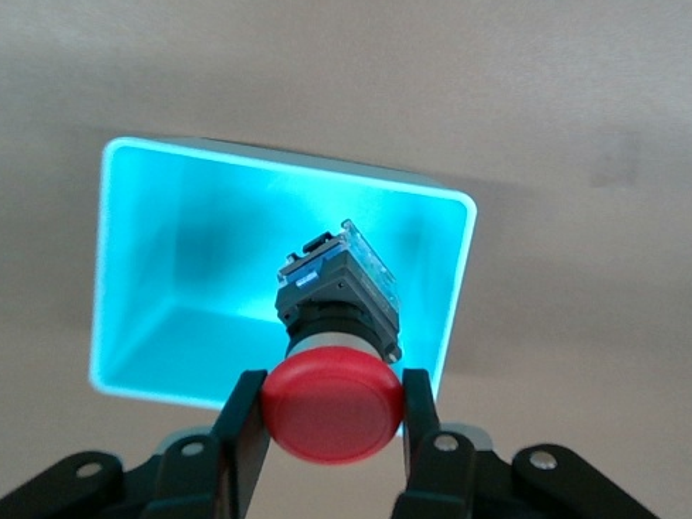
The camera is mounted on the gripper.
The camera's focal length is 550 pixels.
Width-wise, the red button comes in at 37 millimeters.
